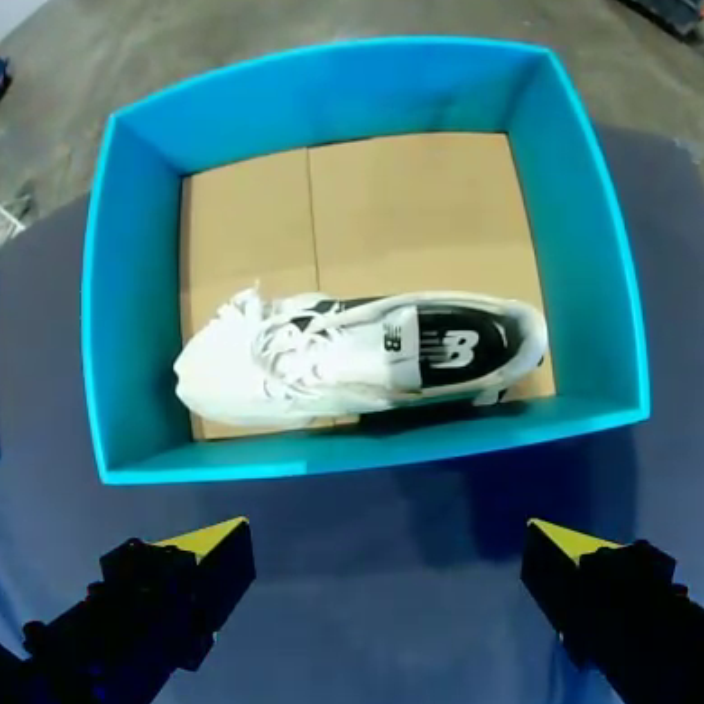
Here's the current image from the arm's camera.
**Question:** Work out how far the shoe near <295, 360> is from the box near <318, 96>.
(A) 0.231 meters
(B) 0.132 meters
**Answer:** (A)

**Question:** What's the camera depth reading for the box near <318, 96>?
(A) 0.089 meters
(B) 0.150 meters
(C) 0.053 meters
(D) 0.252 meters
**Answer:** (D)

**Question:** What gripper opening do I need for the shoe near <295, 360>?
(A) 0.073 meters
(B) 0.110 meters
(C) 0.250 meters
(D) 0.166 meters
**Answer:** (A)

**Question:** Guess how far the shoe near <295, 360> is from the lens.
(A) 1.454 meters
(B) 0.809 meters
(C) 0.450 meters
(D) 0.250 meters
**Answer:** (D)

